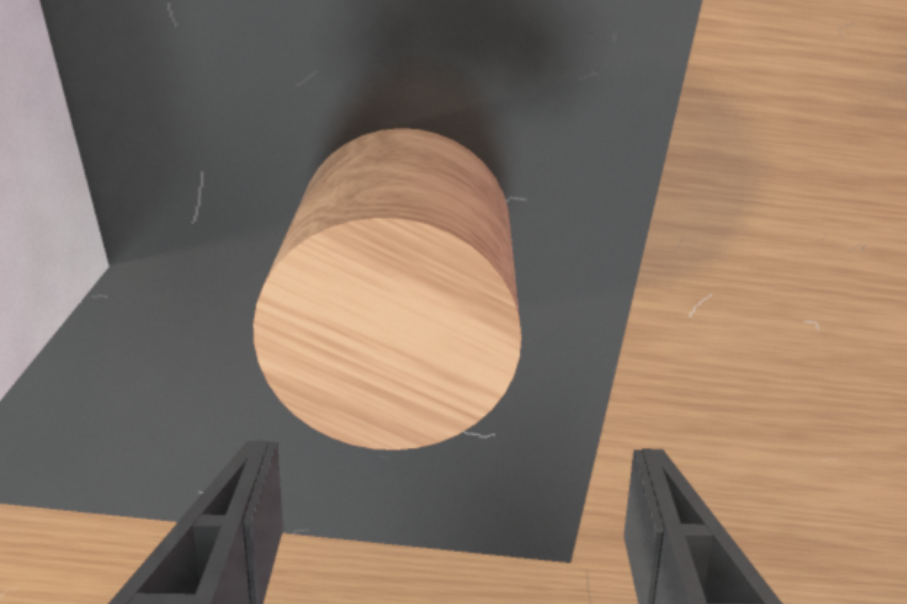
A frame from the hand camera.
<question>Are my fingertips within 40 millimetres of the cylinder?
1. Yes 2. No</question>
<answer>2.</answer>
<question>Find the gripper-frame vertical offset from the pointing axis to point <816, 187>. (Unit: mm)</question>
<answer>4 millimetres up</answer>
<question>How far off is point <816, 187> from whoever took this picture?
1. 118 millimetres 2. 240 millimetres 3. 491 millimetres</question>
<answer>2.</answer>
<question>What lateral correction lines the TCP up with point <816, 187>?
1. 93 millimetres left 2. 93 millimetres right</question>
<answer>2.</answer>
